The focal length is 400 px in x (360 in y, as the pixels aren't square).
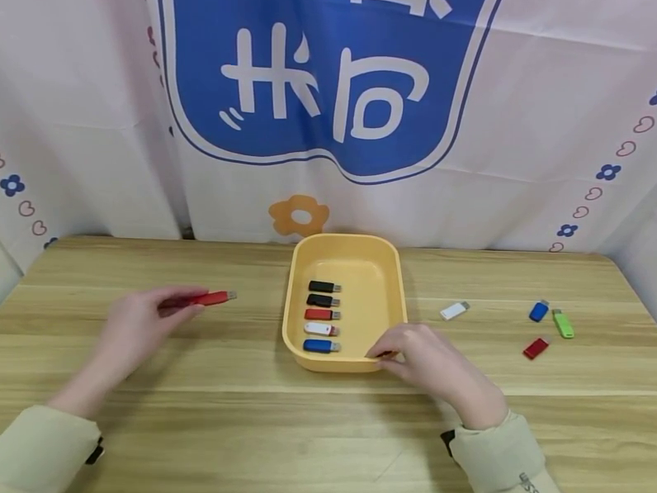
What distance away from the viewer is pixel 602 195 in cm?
63.6

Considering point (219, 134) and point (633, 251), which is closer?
point (219, 134)

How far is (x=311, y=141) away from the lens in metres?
0.576

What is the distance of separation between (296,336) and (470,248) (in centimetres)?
38.2

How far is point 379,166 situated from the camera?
59.6 cm

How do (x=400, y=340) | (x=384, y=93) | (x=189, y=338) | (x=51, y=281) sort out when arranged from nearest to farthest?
(x=400, y=340) → (x=384, y=93) → (x=189, y=338) → (x=51, y=281)

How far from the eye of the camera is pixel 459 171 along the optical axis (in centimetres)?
60.4

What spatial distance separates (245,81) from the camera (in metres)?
0.487

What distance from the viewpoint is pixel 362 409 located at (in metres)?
0.499

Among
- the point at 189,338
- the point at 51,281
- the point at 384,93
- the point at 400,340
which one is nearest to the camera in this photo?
the point at 400,340

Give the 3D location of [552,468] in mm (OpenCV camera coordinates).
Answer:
(265, 292, 451)

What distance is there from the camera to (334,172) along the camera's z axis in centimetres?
61.0

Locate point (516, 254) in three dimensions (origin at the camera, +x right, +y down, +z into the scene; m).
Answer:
(0.357, 0.017, 0.725)

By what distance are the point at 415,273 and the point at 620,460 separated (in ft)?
1.258

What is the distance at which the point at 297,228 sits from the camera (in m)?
0.692

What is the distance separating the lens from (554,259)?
71.6 cm

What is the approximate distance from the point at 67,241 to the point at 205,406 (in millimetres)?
428

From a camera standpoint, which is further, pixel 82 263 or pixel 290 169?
pixel 82 263

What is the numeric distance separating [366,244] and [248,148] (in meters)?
0.246

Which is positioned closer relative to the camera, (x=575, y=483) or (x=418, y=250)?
(x=575, y=483)

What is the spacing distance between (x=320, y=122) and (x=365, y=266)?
0.859 ft

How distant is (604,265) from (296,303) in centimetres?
57.8

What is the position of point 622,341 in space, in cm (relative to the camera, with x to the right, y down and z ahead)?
(45.2, 16.3, 57.6)
